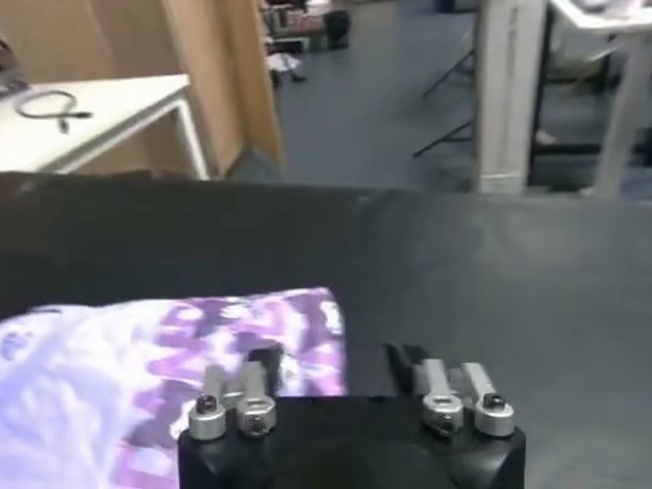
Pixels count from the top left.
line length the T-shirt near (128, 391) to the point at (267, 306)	0.107 m.
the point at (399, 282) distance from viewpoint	0.386 m.
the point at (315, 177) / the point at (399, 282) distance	1.995 m.
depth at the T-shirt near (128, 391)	0.274 m.
